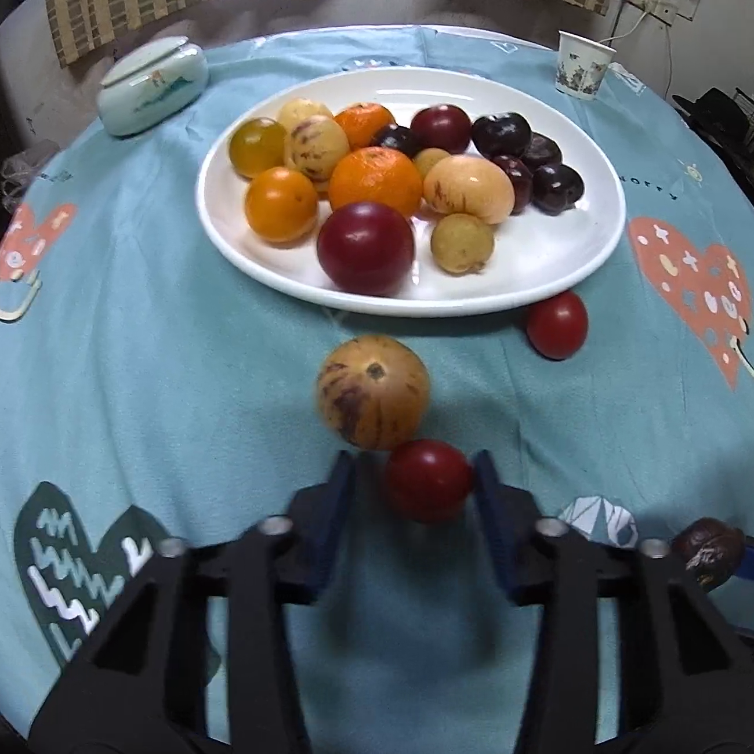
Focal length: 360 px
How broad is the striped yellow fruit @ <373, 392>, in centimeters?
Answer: 3.9 centimeters.
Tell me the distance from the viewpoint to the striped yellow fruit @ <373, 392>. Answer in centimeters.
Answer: 11.4 centimeters.
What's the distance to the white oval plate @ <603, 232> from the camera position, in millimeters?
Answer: 157 millimeters.
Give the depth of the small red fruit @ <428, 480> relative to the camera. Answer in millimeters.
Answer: 110 millimeters.
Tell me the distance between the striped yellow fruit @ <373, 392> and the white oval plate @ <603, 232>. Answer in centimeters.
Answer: 14.3 centimeters.
